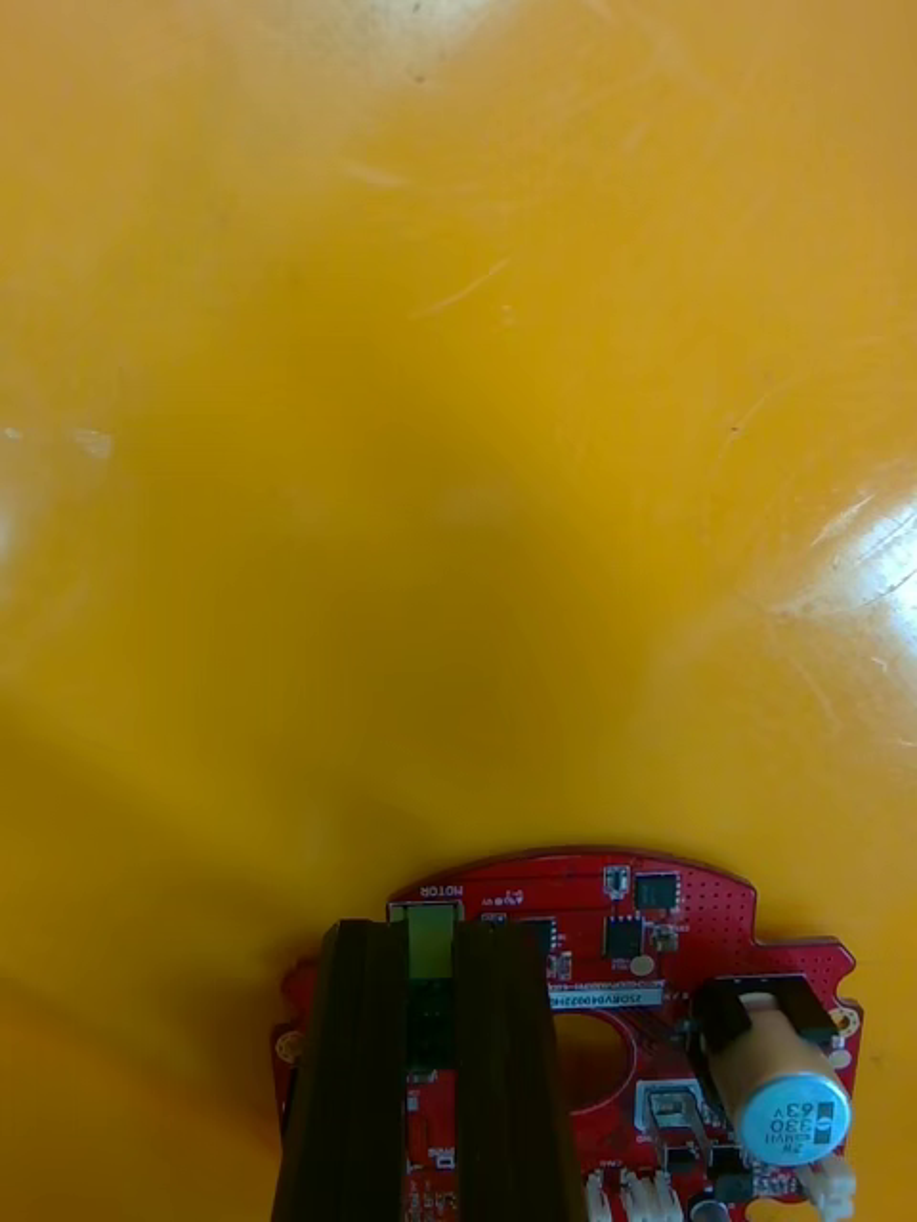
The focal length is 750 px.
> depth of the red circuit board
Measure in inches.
4.3 inches
